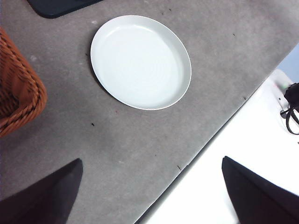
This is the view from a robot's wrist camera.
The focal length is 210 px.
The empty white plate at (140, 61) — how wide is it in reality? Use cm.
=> 18.9 cm
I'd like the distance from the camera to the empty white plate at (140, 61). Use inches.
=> 15.5 in
